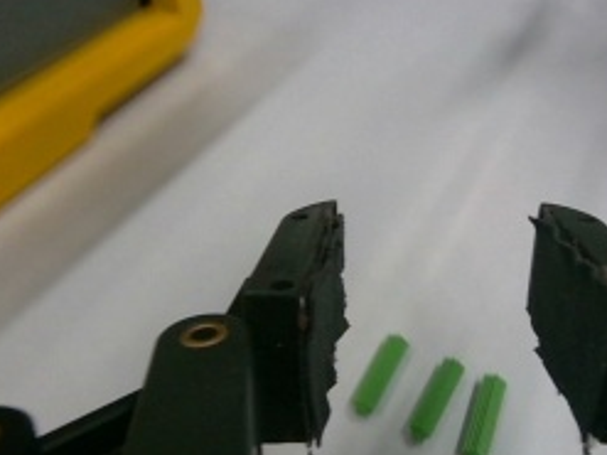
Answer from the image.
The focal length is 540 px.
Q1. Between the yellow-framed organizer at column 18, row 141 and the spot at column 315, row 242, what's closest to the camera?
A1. That would be the spot at column 315, row 242.

